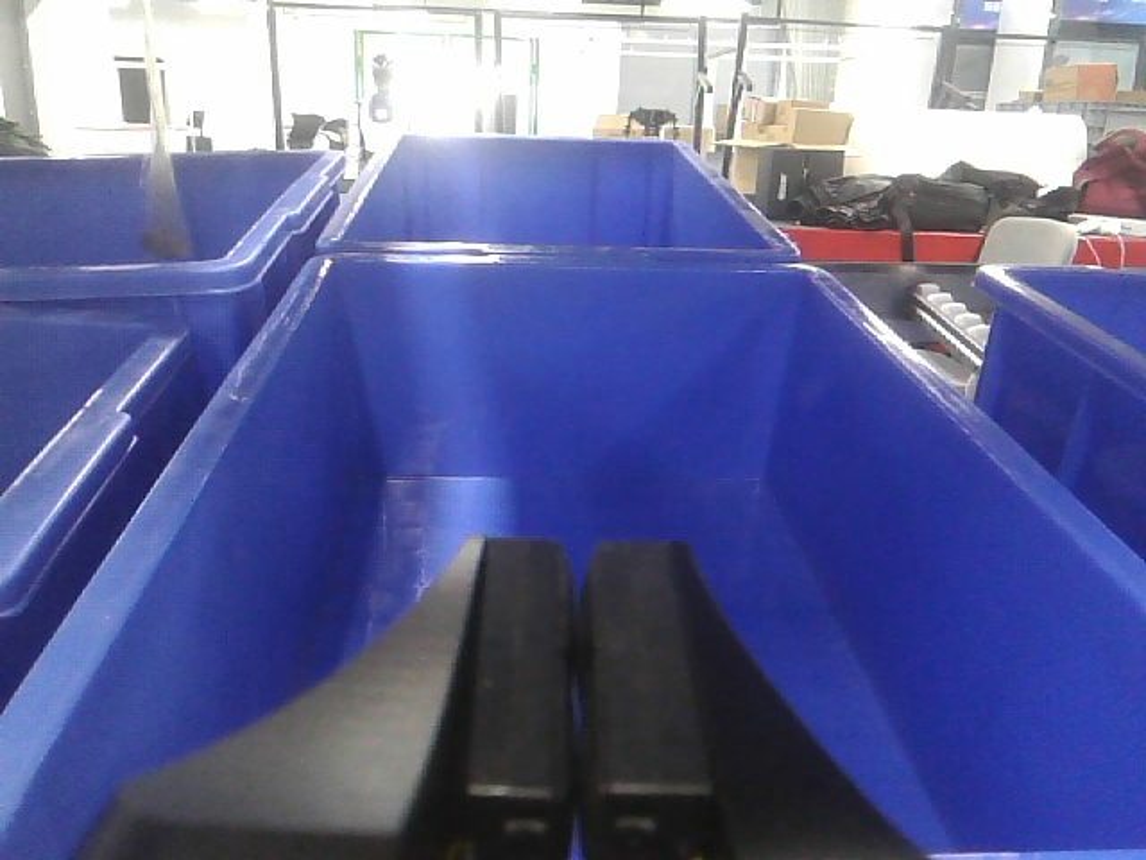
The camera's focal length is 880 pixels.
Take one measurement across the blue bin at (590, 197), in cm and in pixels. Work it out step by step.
Physical size ~ 34.1 cm
Endpoints: (352, 193), (744, 201)
Apparent size = sqrt((744 - 352)**2 + (201 - 193)**2) = 392 px
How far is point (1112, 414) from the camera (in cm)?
48.2
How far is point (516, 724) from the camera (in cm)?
8.4
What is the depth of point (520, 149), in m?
1.02
